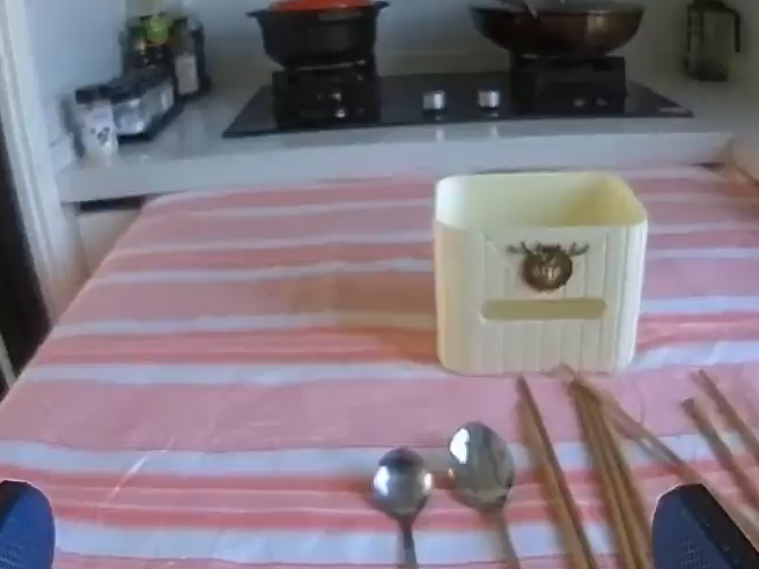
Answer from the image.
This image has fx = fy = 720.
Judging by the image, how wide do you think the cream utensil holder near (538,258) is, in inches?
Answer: 6.1 inches.
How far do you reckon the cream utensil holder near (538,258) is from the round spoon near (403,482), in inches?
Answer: 7.4 inches.
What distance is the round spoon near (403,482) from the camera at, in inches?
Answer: 16.8 inches.
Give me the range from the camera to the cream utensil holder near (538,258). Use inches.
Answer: 19.7 inches.
